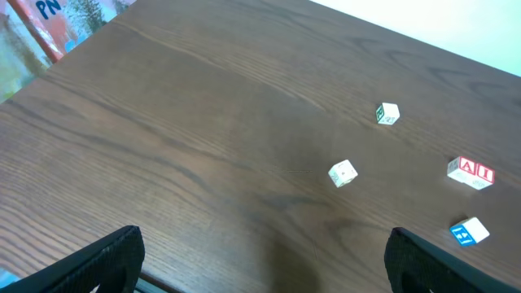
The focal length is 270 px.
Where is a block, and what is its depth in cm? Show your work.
Position in the image: (469, 231)
Endpoints: (457, 239), (481, 224)
Size in the image = sqrt((481 - 457)^2 + (239 - 224)^2) = 28 px
Actual size ≈ 4.2 cm
Distance = focal length * actual size / size in the image = 270 * 4.2 / 28 = 40.5 cm
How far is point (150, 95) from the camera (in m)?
0.492
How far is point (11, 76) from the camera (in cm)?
67.8
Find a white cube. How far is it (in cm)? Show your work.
Position in the image: (343, 173)
Endpoints: (332, 180), (352, 166)
Size in the image = sqrt((352 - 332)^2 + (180 - 166)^2) = 24 px
Actual size ≈ 4.0 cm
Distance = focal length * actual size / size in the image = 270 * 4.0 / 24 = 45.0 cm
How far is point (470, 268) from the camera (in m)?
0.065
